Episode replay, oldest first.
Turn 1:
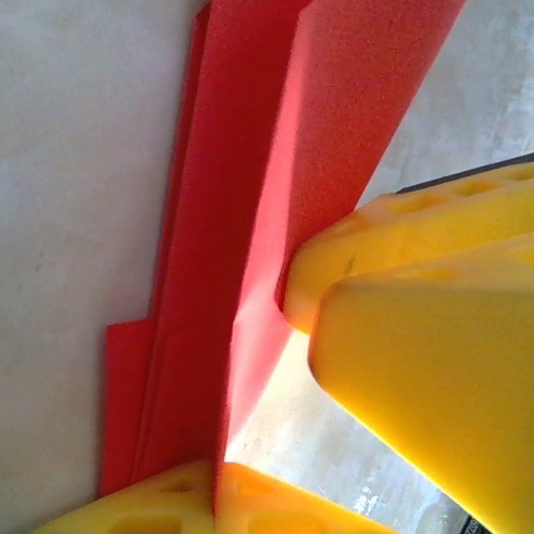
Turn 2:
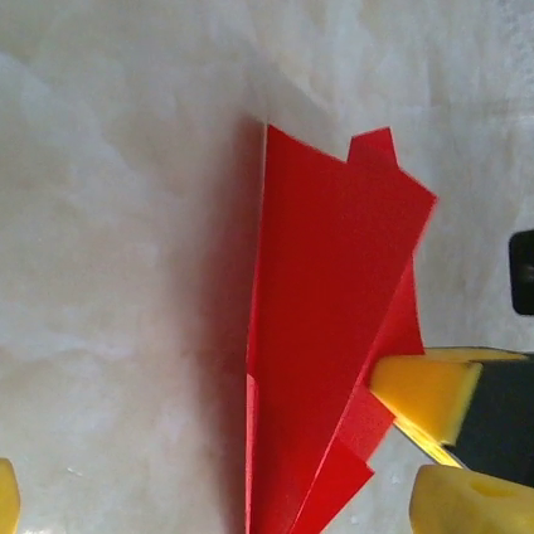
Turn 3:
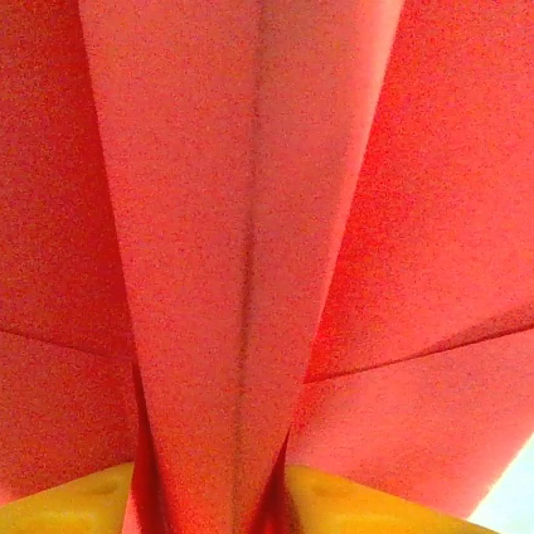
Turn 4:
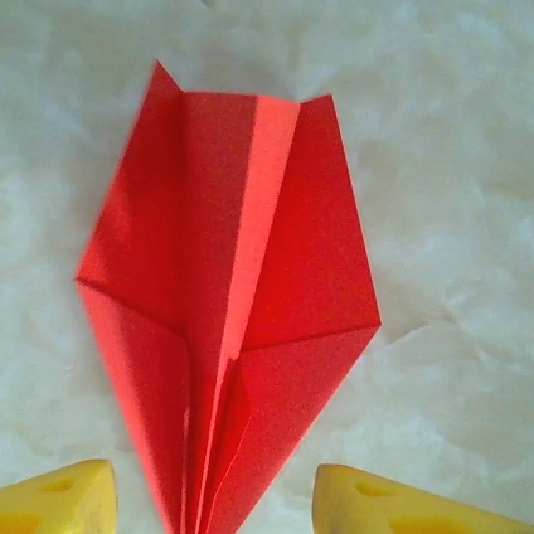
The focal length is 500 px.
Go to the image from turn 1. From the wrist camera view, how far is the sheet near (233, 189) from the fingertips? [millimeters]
About 55 mm.
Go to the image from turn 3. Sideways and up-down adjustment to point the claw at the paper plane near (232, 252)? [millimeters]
Needs 2 mm to the right and 51 mm up to point at the paper plane near (232, 252).
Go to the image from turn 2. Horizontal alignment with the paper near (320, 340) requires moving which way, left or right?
Right, that's it.
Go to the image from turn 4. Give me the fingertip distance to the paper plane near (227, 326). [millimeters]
Distance is 86 mm.
